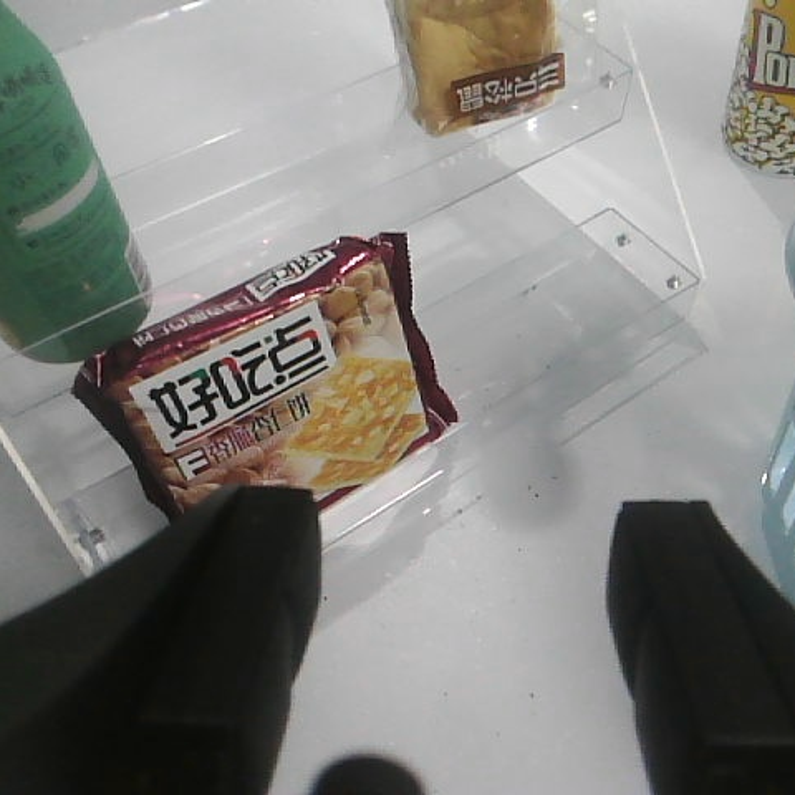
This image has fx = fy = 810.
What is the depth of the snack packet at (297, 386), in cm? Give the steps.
Actual size ≈ 13.2 cm
Opposite edges: (136, 465), (416, 329)
Apparent size = √((416 - 136)² + (465 - 329)²) = 311 px
Depth = focal length × actual size / apparent size = 810 × 13.2 / 311 = 34.4 cm
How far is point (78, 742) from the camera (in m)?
0.07
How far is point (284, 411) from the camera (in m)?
0.35
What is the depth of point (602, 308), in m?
0.50
